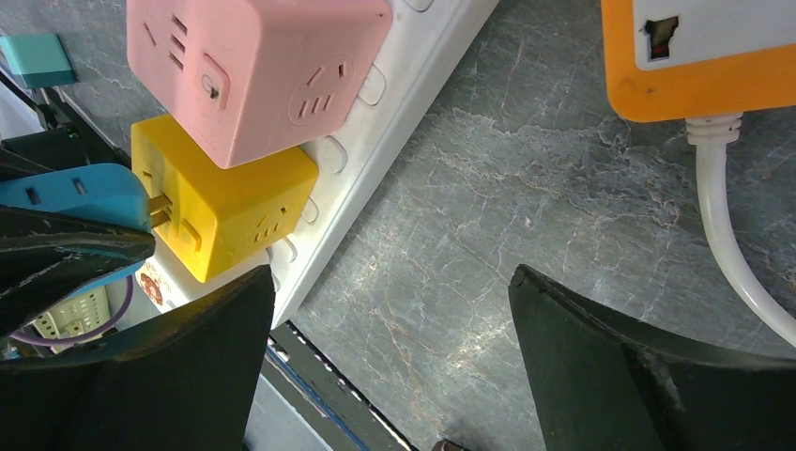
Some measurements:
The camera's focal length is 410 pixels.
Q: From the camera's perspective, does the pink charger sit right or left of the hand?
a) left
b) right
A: a
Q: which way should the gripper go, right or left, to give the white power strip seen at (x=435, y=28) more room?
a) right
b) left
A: b
